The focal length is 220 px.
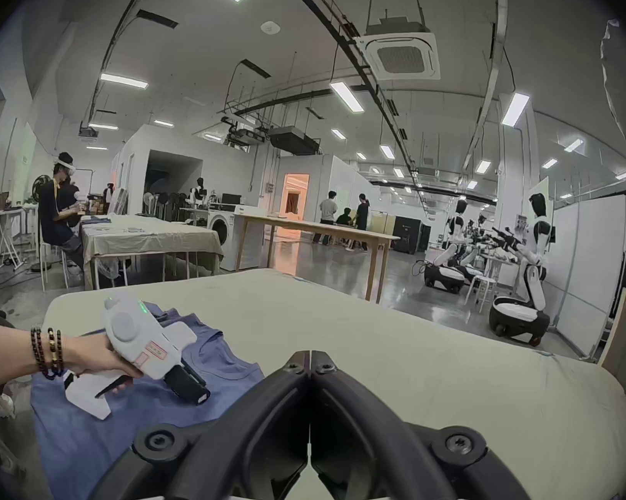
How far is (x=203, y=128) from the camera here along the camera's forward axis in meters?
6.617

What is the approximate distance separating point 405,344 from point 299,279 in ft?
2.264

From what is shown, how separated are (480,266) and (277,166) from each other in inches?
295.45

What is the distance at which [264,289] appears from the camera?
95.8cm

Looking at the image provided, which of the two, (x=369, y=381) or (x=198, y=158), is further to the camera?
(x=198, y=158)

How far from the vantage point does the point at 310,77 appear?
16.985 ft

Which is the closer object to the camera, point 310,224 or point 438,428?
point 438,428

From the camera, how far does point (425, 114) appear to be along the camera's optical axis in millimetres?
5915

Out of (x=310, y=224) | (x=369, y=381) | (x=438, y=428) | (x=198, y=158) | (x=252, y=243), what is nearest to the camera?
(x=438, y=428)

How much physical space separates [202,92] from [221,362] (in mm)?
8681

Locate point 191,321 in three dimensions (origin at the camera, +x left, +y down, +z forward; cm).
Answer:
(34.4, 19.7, 53.3)

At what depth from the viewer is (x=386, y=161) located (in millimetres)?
7966

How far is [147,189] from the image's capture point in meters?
5.907

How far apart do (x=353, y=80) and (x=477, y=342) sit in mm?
6300

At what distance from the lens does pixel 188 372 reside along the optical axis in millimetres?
286

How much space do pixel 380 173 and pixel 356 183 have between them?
114.0 cm

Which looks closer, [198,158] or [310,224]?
[310,224]

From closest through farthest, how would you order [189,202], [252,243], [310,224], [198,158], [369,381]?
[369,381], [310,224], [252,243], [189,202], [198,158]

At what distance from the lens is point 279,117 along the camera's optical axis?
7.322 metres

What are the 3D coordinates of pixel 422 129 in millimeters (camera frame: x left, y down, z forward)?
(-4125, -4636, 6846)

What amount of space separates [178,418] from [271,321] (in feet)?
1.422

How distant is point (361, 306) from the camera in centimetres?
90.7

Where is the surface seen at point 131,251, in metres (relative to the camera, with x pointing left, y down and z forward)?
(1.294, -0.007, 1.206)
